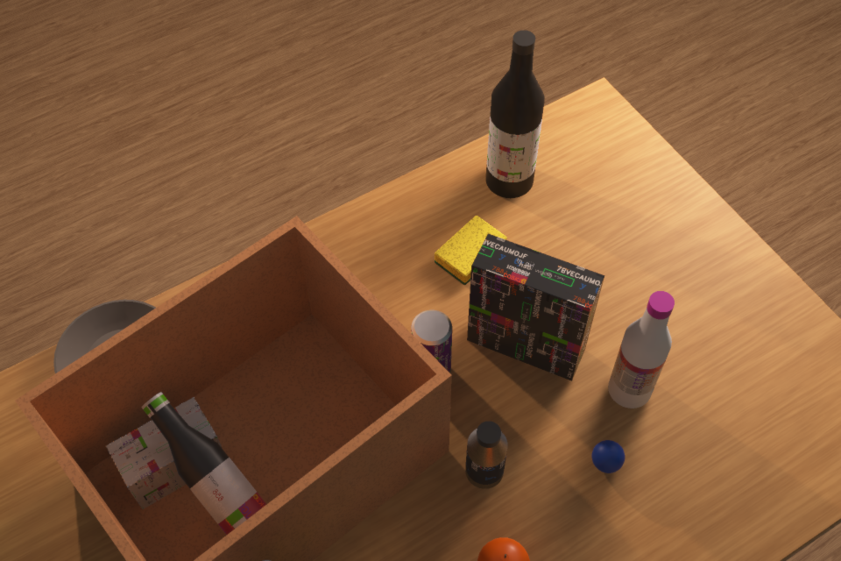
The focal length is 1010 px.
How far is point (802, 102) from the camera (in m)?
2.709
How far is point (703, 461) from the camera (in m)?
1.338
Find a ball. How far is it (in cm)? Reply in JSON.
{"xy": [608, 456], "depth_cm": 130.0}
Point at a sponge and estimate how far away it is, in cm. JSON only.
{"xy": [464, 249], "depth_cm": 149.4}
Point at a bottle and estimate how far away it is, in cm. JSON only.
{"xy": [642, 353], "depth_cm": 126.1}
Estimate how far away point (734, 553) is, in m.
1.272
